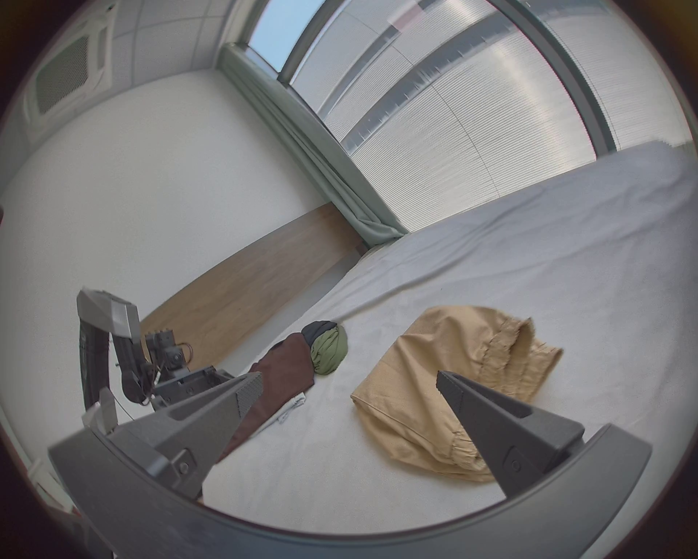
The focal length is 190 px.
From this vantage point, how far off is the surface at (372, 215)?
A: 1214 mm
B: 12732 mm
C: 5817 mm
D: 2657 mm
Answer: A: 1214 mm
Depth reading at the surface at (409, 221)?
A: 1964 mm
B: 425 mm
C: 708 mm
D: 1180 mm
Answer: D: 1180 mm
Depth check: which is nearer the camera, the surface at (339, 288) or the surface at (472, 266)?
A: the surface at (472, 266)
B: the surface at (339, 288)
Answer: A: the surface at (472, 266)
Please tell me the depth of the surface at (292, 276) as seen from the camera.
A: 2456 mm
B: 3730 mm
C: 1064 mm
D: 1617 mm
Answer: C: 1064 mm
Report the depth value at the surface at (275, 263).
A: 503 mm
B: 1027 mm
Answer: B: 1027 mm
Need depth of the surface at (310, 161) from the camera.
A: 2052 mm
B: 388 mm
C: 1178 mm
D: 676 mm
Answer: C: 1178 mm
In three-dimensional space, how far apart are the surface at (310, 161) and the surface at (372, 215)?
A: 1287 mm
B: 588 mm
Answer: B: 588 mm
